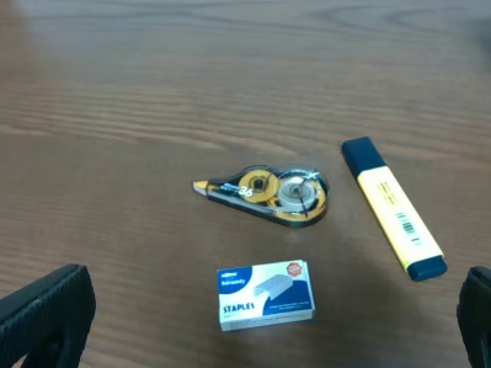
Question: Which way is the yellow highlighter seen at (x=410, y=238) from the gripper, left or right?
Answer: Right.

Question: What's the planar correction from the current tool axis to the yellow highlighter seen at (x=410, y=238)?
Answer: Right 3.4 in, then down 3.4 in.

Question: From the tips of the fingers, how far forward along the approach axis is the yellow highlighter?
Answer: 5.0 in.

